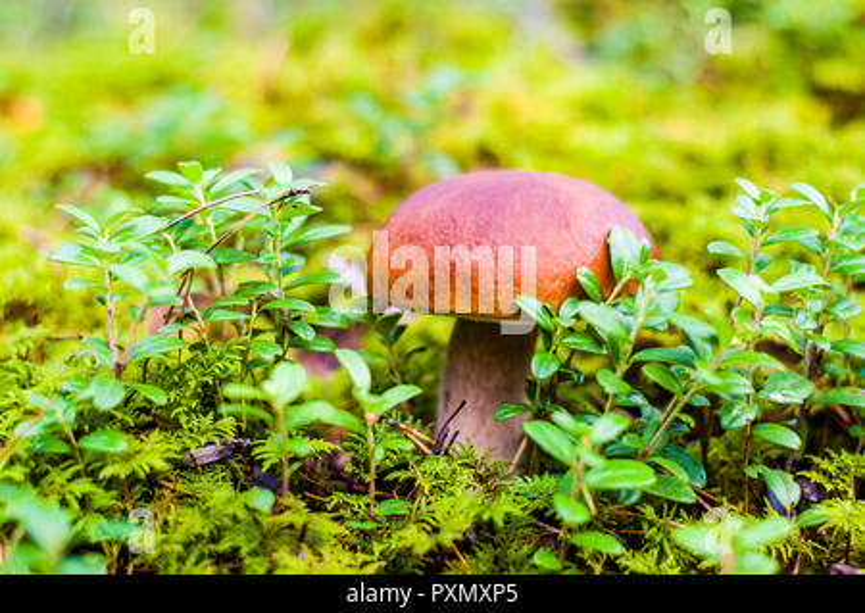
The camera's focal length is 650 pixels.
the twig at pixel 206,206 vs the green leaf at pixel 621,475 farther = The twig
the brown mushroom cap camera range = 0.217m
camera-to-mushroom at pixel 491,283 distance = 0.209m
